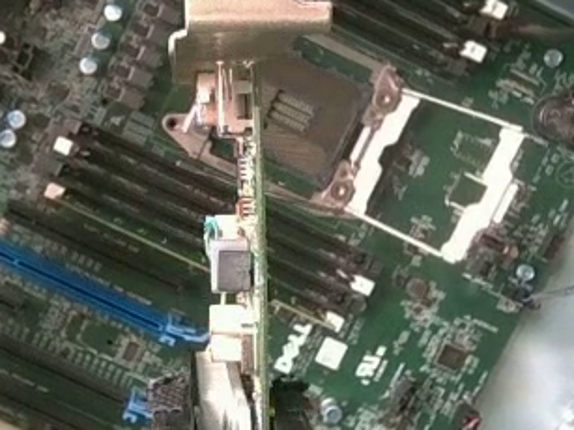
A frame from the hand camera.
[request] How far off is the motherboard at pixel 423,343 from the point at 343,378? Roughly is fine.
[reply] Close to 4 centimeters.
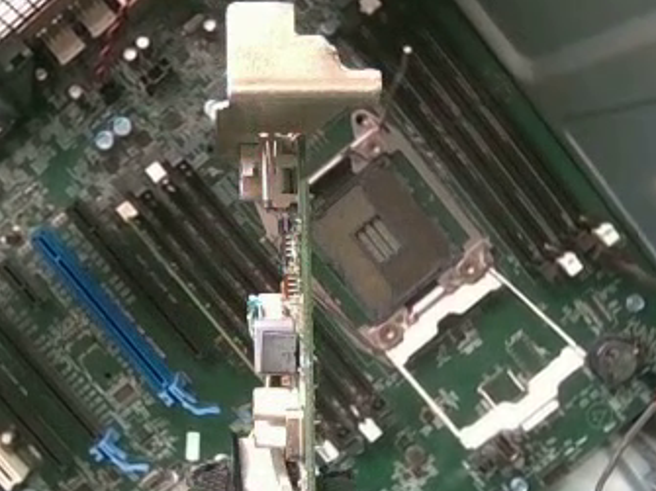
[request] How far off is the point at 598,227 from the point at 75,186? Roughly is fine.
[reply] Close to 23 centimeters.
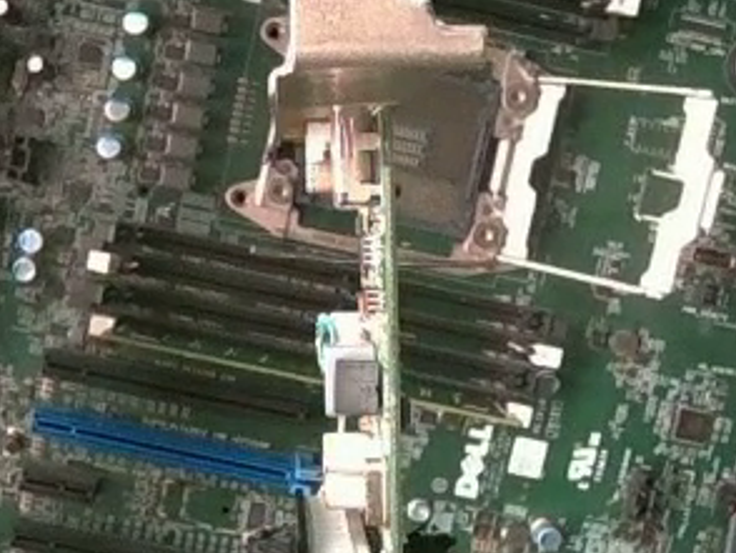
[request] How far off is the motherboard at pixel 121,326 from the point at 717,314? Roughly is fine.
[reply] Close to 20 centimeters.
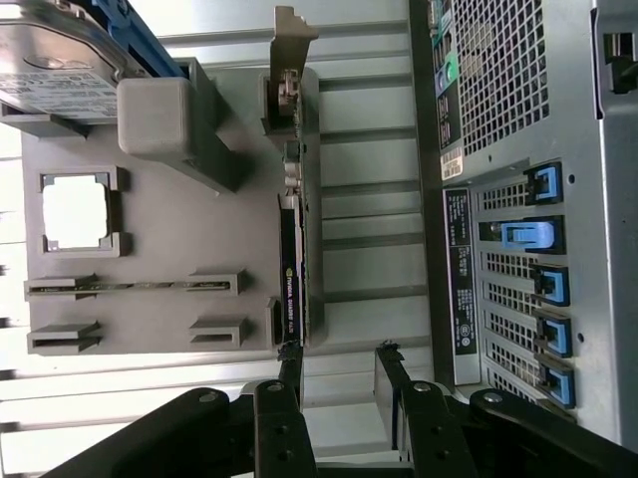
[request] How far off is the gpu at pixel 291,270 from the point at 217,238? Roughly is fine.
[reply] Close to 10 centimeters.
